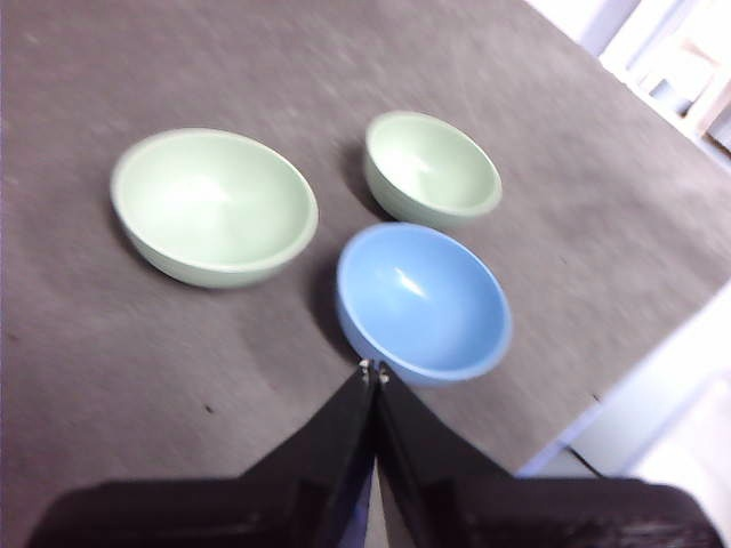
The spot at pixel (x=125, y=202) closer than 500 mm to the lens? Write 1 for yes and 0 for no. 1
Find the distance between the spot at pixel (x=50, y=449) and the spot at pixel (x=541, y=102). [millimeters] roughly 756 mm
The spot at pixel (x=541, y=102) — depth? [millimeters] roughly 792 mm
